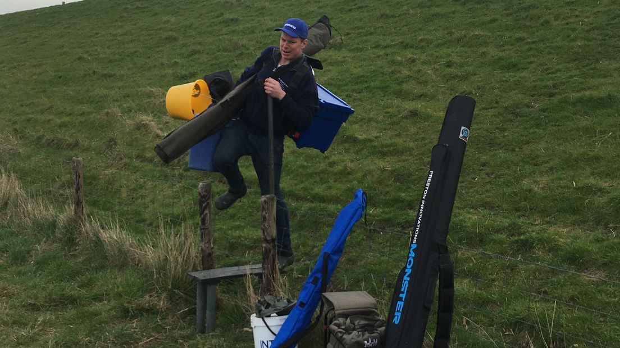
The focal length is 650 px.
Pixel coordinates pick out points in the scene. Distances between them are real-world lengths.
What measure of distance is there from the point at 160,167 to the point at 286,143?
2.22 metres

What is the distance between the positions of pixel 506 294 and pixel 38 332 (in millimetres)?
3825

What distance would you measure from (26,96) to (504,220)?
1553cm

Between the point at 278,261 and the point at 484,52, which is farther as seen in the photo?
the point at 484,52

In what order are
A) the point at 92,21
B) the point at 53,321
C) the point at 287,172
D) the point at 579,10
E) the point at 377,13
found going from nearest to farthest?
the point at 53,321 → the point at 287,172 → the point at 579,10 → the point at 377,13 → the point at 92,21

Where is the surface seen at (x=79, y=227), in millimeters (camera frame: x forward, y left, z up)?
(7039, 2514, -585)

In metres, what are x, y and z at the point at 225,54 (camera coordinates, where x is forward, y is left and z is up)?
(17.92, 2.35, 3.33)

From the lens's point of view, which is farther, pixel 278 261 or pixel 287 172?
pixel 287 172

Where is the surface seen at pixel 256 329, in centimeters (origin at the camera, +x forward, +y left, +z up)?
(425, 35, -103)

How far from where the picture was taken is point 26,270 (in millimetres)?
6461

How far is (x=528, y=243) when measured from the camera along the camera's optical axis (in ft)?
21.4

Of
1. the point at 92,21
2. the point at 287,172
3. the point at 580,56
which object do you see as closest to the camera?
the point at 287,172

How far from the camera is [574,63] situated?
1187 centimetres

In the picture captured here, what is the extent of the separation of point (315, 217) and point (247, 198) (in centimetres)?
155

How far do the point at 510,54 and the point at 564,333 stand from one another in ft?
31.2

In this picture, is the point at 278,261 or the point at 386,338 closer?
the point at 386,338

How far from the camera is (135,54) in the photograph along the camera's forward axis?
68.4 feet

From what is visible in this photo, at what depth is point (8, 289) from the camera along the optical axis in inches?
234

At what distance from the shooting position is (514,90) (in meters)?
11.3

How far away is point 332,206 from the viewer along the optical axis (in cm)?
836

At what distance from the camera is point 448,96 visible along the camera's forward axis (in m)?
11.8

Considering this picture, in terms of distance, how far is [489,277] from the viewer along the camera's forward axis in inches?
231

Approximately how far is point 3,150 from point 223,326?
9.68 meters
